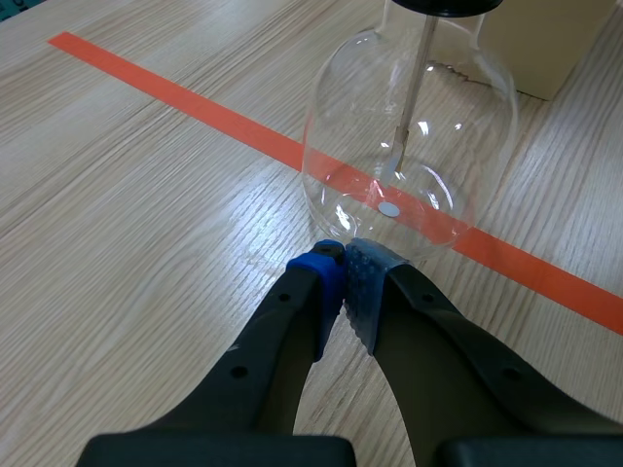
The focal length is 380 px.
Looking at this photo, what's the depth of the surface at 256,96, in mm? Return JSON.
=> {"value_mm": 270}
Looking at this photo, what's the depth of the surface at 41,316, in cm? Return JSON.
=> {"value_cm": 18.4}
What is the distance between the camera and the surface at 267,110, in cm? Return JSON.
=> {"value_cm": 26.1}
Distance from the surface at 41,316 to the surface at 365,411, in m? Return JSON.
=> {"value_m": 0.160}
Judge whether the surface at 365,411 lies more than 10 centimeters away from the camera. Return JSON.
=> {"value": true}
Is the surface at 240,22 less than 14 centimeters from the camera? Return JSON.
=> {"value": false}
